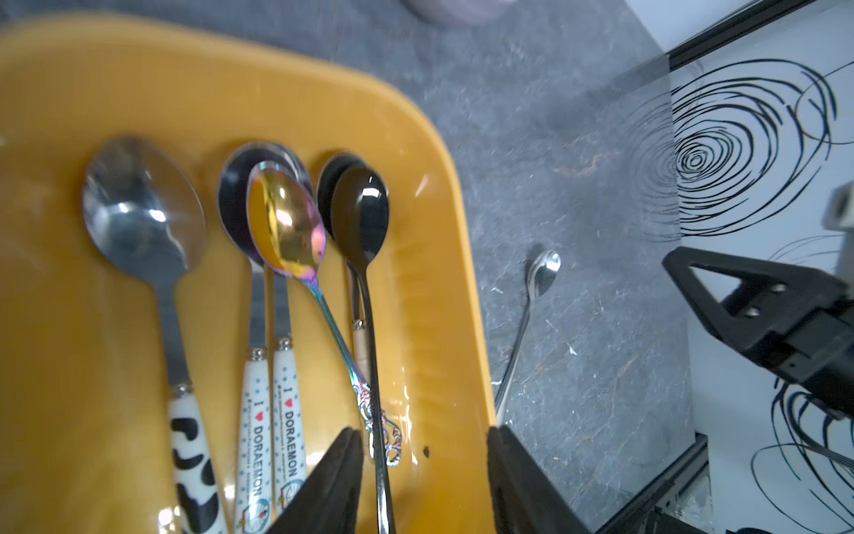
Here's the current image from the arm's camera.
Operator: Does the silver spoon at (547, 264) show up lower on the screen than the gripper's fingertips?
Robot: no
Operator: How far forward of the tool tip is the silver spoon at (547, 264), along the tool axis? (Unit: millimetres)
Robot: around 215 mm
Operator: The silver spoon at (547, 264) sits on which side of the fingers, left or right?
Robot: right
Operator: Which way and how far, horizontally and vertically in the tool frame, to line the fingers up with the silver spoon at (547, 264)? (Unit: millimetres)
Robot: 127 mm to the right, 46 mm down
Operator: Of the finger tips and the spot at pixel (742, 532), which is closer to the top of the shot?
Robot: the finger tips
